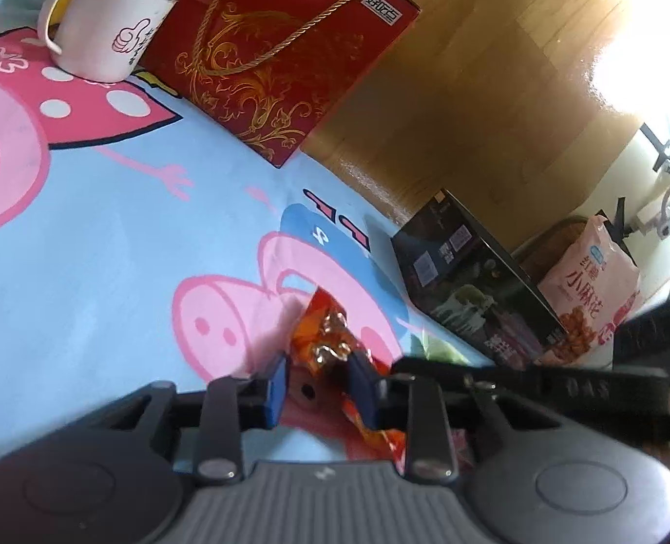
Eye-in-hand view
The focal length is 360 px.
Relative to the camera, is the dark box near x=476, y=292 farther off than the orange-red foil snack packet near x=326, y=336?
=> yes
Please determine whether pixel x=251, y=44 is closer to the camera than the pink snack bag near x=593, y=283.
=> yes
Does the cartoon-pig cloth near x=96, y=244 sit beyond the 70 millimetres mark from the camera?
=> yes
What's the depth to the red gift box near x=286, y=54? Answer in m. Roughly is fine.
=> 0.26
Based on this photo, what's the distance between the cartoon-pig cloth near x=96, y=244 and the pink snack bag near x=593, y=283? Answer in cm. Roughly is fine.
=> 60
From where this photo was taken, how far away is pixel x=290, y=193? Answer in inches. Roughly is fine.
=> 11
